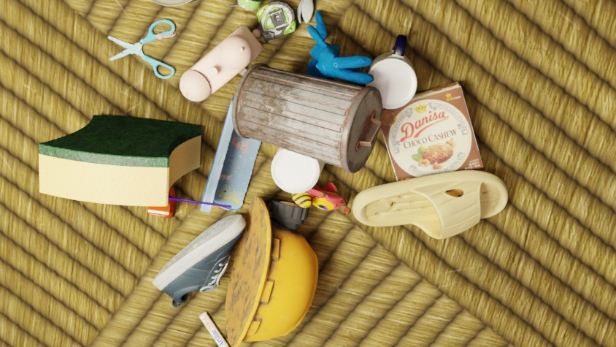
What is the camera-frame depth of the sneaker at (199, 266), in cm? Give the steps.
Edges: (160, 290), (244, 218)
Real span across the view: about 19.8 cm
Span in the image = sqrt((244 - 160)^2 + (290 - 218)^2) = 111 px
Focal length: about 670 px
Depth = focal length * real span / span in the image = 670 * 19.8 / 111 = 119.5 cm
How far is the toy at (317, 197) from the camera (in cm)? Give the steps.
Edges: (292, 200), (349, 208)
Real span across the view: about 9.8 cm
Span in the image = sqrt((349 - 292)^2 + (208 - 200)^2) = 58 px
Depth = focal length * real span / span in the image = 670 * 9.8 / 58 = 113.2 cm
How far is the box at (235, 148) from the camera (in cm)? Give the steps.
Edges: (233, 99), (204, 201)
Real span across the view: about 18.3 cm
Span in the image = sqrt((233 - 204)^2 + (201 - 99)^2) = 106 px
Depth = focal length * real span / span in the image = 670 * 18.3 / 106 = 115.7 cm
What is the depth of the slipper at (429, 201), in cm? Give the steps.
Edges: (355, 218), (507, 191)
Real span across the view: about 25.6 cm
Span in the image = sqrt((507 - 355)^2 + (218 - 191)^2) = 154 px
Depth = focal length * real span / span in the image = 670 * 25.6 / 154 = 111.4 cm
